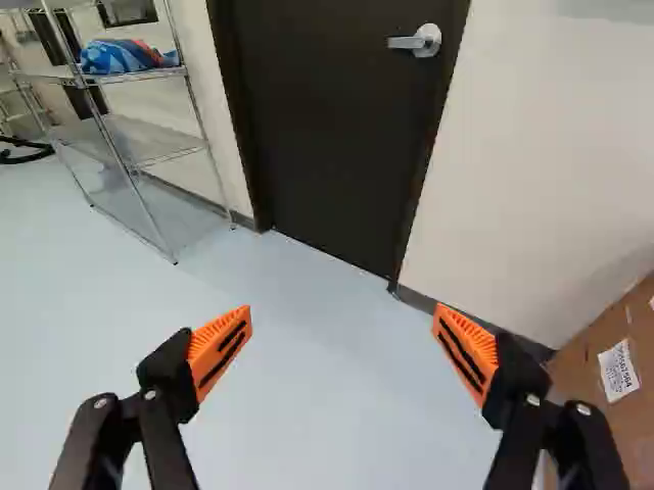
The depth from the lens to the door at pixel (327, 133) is 41 in.
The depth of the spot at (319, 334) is 43 in.
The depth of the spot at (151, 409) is 4 in.
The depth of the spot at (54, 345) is 40 in.
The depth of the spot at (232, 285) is 52 in.
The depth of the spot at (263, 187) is 58 in.
